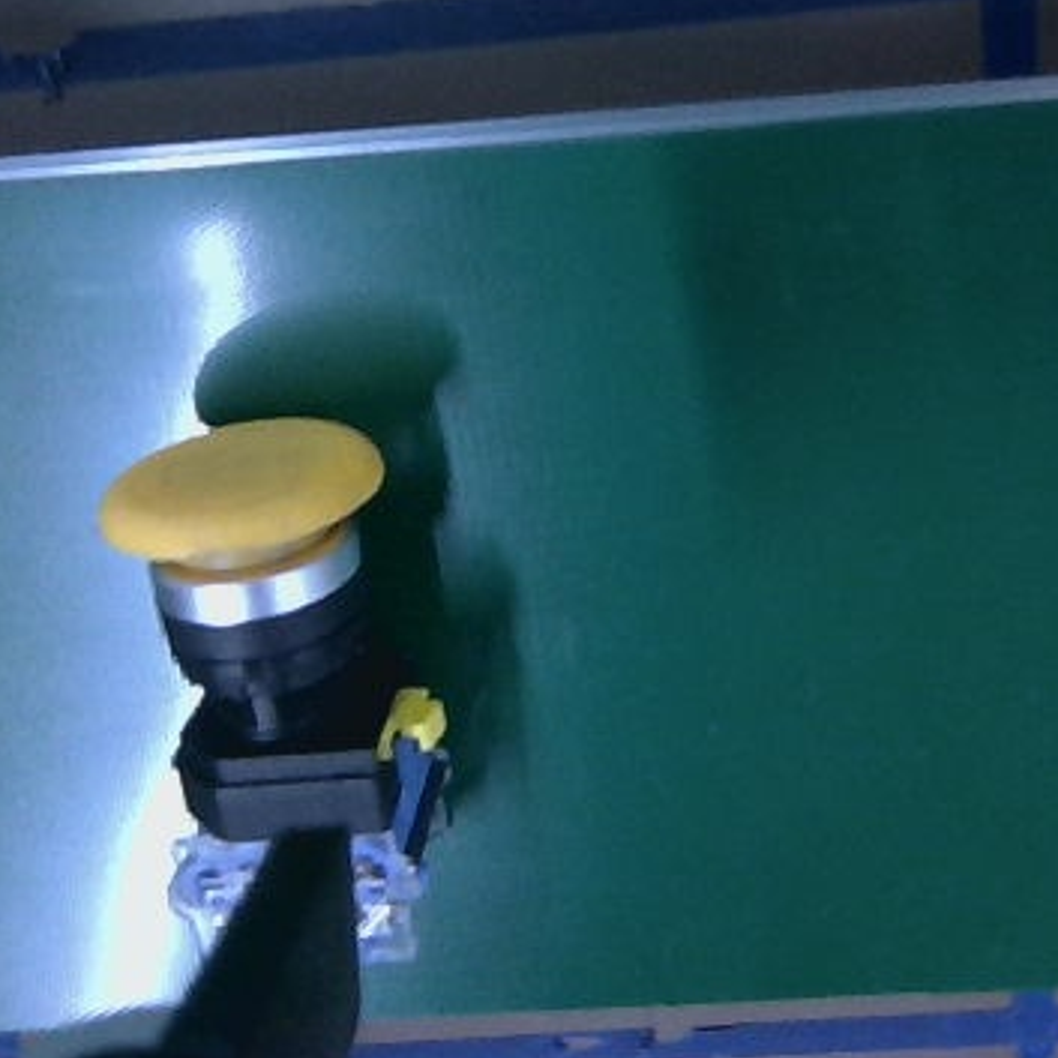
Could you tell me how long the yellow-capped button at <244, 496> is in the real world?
3.8 cm.
